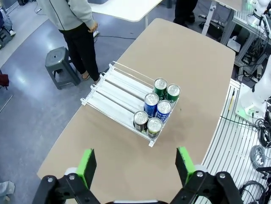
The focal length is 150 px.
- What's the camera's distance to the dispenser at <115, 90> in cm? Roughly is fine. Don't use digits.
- Seventy-one centimetres.
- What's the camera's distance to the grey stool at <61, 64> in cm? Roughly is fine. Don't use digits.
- One hundred forty-eight centimetres.
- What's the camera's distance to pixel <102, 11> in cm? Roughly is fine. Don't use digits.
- One hundred four centimetres.
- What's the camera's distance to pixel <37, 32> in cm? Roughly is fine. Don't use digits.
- Two hundred forty-one centimetres.
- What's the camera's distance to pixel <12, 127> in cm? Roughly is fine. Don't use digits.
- One hundred fifty-seven centimetres.
